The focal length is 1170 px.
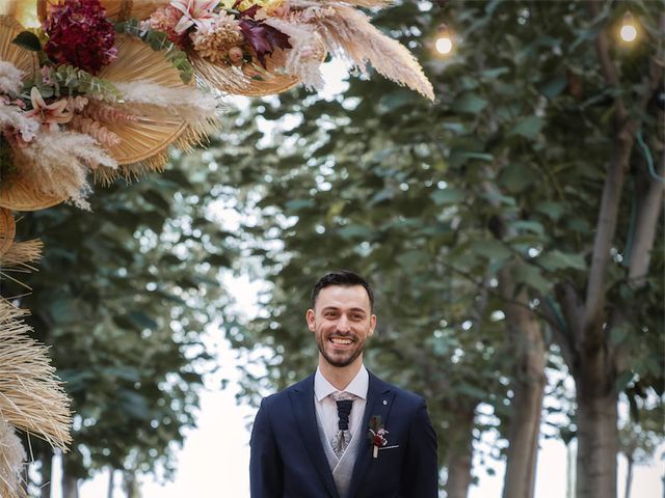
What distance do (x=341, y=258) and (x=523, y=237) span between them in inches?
102

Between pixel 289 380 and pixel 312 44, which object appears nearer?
pixel 312 44

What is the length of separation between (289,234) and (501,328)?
9.72ft

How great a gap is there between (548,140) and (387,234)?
1.47 meters

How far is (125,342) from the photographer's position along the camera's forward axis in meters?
15.1

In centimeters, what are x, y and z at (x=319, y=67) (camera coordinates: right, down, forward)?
(-4, -54, 349)

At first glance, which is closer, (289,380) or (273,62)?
(273,62)

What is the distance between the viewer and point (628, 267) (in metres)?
8.60

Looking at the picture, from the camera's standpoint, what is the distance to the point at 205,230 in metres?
10.9

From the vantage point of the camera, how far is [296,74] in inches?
139

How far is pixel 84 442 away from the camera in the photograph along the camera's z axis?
32.4 feet

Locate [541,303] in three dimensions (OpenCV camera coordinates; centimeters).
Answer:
(158, 41, 882)

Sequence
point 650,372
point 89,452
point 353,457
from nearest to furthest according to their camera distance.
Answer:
1. point 353,457
2. point 650,372
3. point 89,452

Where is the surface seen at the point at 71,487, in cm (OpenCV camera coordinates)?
(-306, 279, 1366)

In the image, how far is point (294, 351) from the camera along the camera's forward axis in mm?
10836

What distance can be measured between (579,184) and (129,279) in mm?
3969

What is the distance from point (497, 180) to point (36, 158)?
5186 millimetres

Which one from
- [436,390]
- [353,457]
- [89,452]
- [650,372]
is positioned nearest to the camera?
[353,457]

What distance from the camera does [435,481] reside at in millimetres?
3201

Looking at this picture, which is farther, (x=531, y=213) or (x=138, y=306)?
(x=138, y=306)

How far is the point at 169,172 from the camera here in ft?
30.0

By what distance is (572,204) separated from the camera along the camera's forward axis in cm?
895

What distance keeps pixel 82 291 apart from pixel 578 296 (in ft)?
12.6
